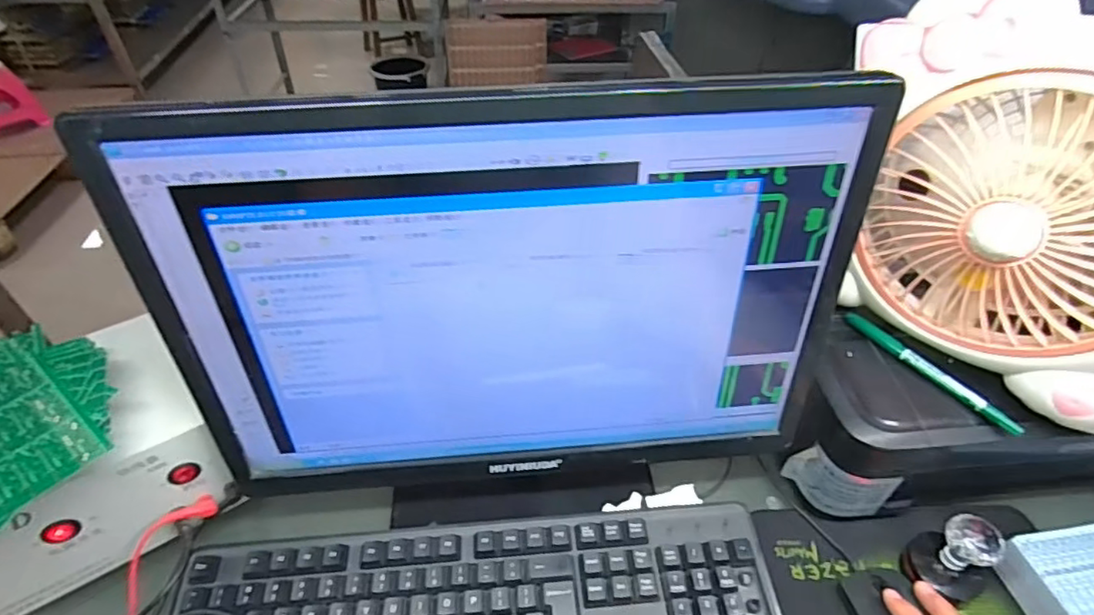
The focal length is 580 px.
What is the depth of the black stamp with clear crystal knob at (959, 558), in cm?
44.1
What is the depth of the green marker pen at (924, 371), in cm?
45.9
